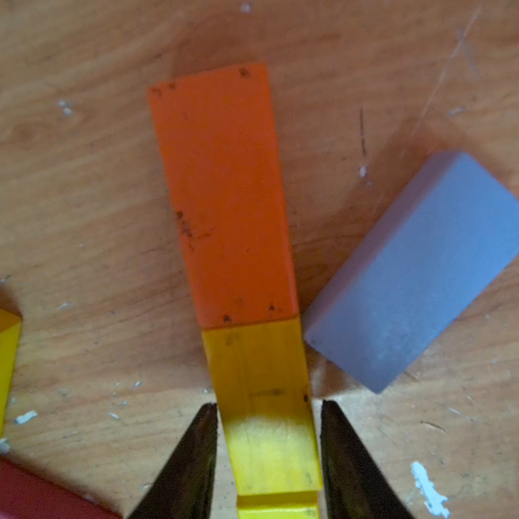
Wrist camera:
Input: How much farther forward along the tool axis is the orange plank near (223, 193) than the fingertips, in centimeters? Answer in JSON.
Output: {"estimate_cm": 1.0}
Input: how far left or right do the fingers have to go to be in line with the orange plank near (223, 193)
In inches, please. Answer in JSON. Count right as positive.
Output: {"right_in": -0.5}
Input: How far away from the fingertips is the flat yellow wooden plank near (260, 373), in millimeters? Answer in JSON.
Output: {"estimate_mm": 20}
